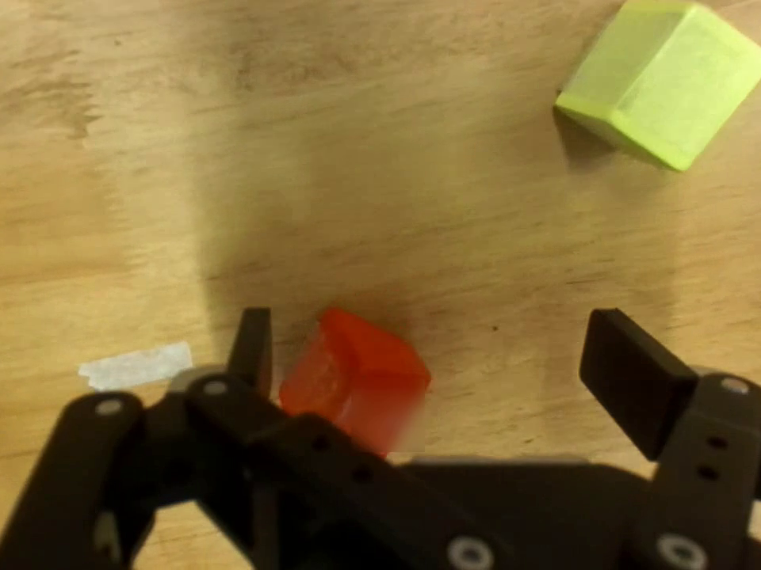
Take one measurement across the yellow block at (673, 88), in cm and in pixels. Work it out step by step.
Actual span ≈ 4.3 cm
Opposite edges: (599, 34), (723, 125)
Span in pixels = sqrt((723 - 599)^2 + (125 - 34)^2) = 154 px
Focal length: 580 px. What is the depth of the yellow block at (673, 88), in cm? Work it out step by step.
Depth = focal length * actual span / span in pixels = 580 * 4.3 / 154 = 16.2 cm
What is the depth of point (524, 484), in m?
0.09
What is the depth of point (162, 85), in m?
0.18
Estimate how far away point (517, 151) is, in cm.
18.6
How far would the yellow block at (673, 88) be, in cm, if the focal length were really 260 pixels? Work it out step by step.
Depth = focal length * actual span / span in pixels = 260 * 4.3 / 154 = 7.3 cm
